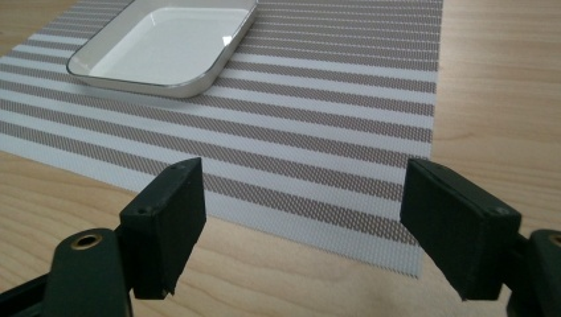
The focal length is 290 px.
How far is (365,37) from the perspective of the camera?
0.807 ft

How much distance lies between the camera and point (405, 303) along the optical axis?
129 millimetres

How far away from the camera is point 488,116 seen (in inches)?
7.10

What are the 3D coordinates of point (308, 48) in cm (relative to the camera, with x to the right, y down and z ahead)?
(2.5, -9.6, 24.9)

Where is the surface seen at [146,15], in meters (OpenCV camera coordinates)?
(-0.153, -0.164, 0.328)

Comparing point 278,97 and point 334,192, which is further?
point 278,97

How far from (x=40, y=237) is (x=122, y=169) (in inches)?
2.42

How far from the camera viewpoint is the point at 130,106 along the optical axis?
24.0 cm

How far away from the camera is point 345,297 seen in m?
0.134

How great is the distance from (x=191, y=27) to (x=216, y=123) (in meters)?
0.150

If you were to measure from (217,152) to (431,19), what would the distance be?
216 mm

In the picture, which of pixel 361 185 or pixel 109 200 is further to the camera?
pixel 109 200

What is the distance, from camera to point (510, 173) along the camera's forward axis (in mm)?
157

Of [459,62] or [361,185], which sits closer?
[361,185]

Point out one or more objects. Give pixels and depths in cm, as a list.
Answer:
- dish (164, 45): 28.7 cm

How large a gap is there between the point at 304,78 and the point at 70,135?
0.635ft

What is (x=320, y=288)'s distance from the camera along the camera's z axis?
0.138 meters

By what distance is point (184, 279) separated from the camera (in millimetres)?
150
